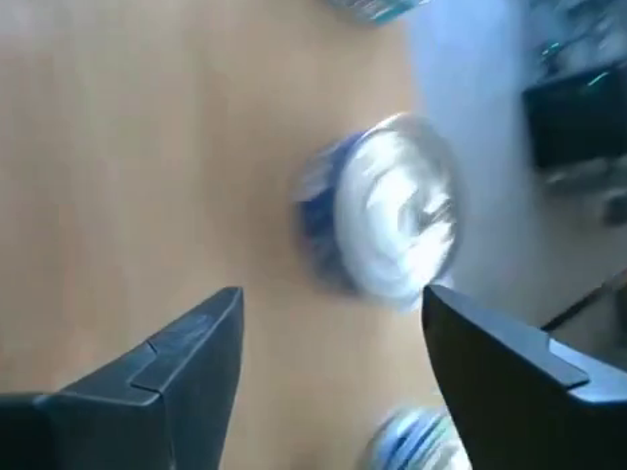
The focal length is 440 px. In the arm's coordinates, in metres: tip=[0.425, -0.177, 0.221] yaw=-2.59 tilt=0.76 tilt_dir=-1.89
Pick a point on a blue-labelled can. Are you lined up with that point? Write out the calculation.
Blue-labelled can: at (377, 207)
Where the gripper would land if it went straight down: (116, 283)
Offset right in the image ~ 0.066 m
Offset up in the image ~ 0.035 m
Image right, in the arm's axes = (cos(yaw), sin(yaw)) = (cos(-2.59), sin(-2.59)) = (-0.852, -0.524)
Image up, in the arm's axes = (-sin(yaw), cos(yaw)) = (0.524, -0.852)
Move = offset right * image right + offset up * image up = 0.066 * (-0.852, -0.524) + 0.035 * (0.524, -0.852) = (-0.038, -0.064) m
Goal = tip + move = (0.425, -0.177) + (-0.038, -0.064) = (0.387, -0.241) m
Distance to move = sqrt((-0.038)**2 + (-0.064)**2) = 0.074 m
Lined up (within 0.02 m)? 0.074 >= 0.02, so no
